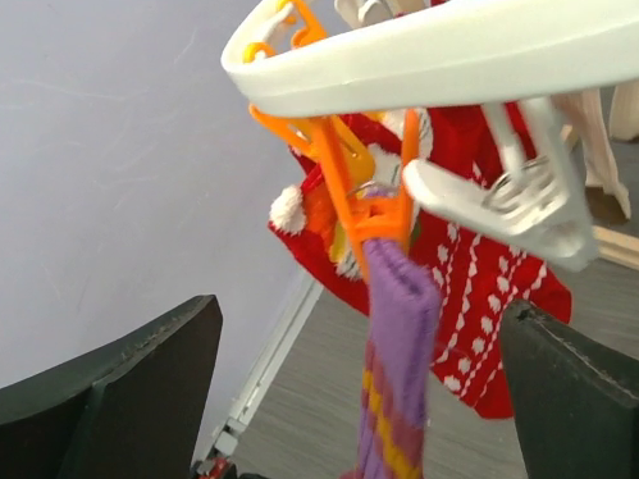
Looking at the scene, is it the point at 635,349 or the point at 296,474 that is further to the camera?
the point at 296,474

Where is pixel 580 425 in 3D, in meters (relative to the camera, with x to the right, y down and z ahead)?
(0.045, 0.032, 0.091)

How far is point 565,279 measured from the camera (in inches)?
21.51

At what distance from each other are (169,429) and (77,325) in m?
0.55

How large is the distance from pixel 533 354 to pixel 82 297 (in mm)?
576

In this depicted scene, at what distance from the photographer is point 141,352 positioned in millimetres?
104

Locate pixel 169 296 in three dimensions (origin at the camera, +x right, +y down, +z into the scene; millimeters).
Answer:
(-177, 68, 677)

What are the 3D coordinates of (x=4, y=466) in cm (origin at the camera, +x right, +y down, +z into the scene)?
(-3.6, 2.6, 6.5)

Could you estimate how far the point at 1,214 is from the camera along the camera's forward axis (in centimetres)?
54.4

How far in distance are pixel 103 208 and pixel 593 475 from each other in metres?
0.59

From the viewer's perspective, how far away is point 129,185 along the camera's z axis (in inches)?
24.60

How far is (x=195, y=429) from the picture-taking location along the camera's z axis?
133mm

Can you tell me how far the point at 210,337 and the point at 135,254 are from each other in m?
0.53

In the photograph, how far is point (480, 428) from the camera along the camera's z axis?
0.51 meters

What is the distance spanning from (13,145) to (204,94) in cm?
21.5

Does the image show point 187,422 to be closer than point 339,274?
Yes

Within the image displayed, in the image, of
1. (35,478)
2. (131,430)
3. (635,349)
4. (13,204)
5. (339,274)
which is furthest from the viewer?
(13,204)

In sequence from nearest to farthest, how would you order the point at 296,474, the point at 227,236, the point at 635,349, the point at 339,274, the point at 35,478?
the point at 35,478 → the point at 339,274 → the point at 635,349 → the point at 296,474 → the point at 227,236

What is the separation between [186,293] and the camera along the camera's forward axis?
696 millimetres

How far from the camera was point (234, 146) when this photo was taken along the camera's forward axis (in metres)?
0.71

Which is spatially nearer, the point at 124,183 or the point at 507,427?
the point at 507,427

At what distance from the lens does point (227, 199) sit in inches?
28.16

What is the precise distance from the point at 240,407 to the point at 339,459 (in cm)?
17.9
